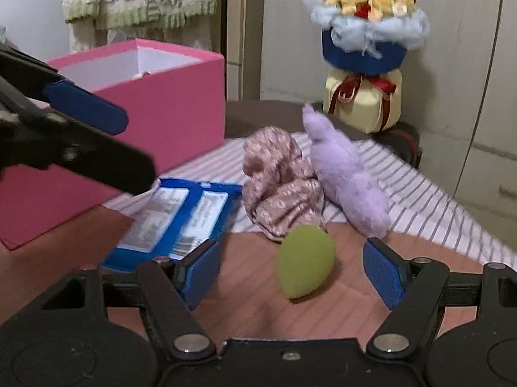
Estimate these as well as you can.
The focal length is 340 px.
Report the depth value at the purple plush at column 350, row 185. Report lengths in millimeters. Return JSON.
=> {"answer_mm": 268}
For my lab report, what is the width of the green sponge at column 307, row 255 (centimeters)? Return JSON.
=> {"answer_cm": 3.8}
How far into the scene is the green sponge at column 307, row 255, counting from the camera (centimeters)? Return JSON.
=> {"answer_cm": 21.8}
